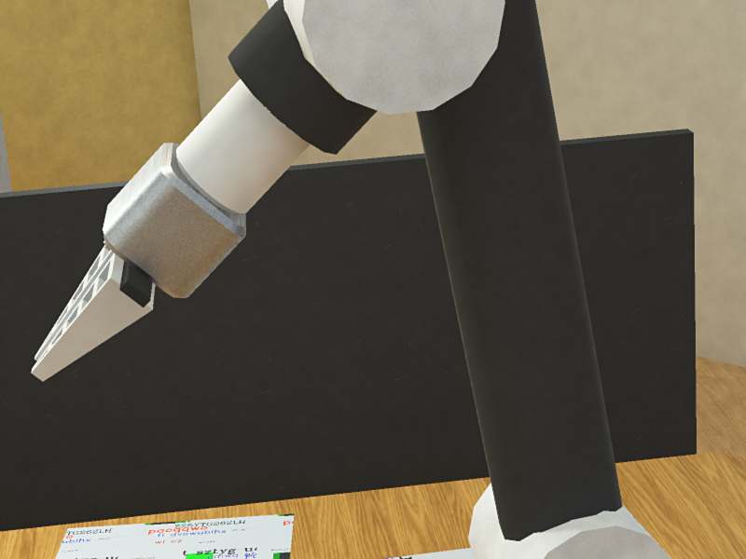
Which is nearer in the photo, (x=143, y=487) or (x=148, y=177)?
(x=148, y=177)

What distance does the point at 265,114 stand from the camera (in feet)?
2.482

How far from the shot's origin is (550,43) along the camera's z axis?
13.930ft

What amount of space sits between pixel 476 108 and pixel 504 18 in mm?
48

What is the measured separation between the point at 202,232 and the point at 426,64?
0.142 m

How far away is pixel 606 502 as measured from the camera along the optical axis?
0.893 metres

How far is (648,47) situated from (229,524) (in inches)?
112.05

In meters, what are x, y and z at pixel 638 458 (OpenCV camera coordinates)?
(0.282, 0.191, 1.660)

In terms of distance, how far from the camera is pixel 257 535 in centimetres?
140.4

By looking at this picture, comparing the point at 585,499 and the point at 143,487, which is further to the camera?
the point at 143,487

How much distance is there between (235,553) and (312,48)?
2.477 ft

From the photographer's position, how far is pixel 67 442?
1584mm

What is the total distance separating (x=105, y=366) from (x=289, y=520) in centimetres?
27.0

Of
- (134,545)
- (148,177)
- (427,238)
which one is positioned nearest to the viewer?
(148,177)

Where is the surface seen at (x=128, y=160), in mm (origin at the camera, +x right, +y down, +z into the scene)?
(-821, -399, 5245)

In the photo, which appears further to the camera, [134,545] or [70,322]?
[134,545]

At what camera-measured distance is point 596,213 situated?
62.02 inches

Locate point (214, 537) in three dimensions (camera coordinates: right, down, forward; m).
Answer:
(-0.142, 0.232, 1.407)

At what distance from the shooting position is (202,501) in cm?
161.9

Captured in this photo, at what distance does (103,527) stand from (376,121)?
345.7 cm

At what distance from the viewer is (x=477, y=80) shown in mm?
801

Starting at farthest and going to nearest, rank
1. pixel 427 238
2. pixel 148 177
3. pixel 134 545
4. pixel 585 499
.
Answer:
pixel 427 238 > pixel 134 545 > pixel 585 499 > pixel 148 177

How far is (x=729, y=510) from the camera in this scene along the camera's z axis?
1387 millimetres
